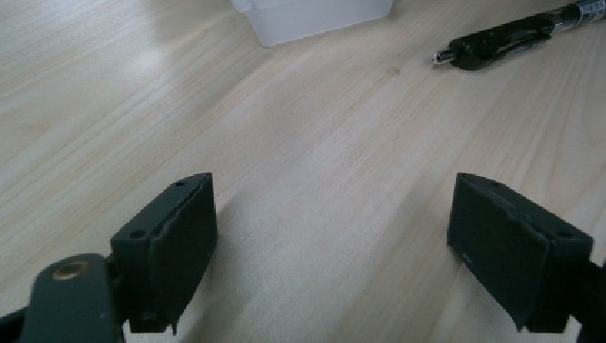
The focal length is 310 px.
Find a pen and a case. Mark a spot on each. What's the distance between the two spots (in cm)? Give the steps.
Pen: pixel (512, 36), depth ≈ 13.9 cm
Case: pixel (315, 17), depth ≈ 15.9 cm
Difference in the image plane ≈ 9.0 cm
Depth difference = 15.9 - 13.9 = 2.0 cm
Straight-line distance = √(difference in the image plane² + depth difference²) = √(9.0² + 2.0²) = 9.2 cm
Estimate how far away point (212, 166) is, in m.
0.117
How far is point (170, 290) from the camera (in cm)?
6.6
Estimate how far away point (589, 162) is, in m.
0.118
